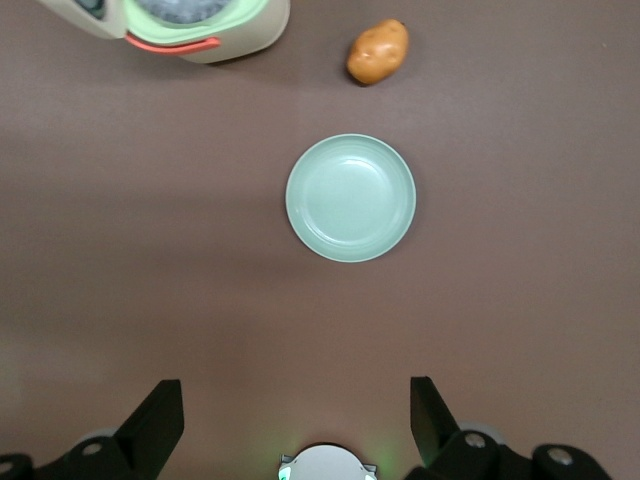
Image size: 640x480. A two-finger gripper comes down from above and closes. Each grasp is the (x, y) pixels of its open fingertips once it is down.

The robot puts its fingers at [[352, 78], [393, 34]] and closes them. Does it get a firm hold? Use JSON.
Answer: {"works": false, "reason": "finger_hits_object"}

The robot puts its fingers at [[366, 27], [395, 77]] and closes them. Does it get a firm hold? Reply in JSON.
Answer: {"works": true}

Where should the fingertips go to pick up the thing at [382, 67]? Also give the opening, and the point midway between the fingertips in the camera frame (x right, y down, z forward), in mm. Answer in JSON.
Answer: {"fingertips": [[363, 26], [390, 83]], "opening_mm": 86, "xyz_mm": [75, -263, 543]}

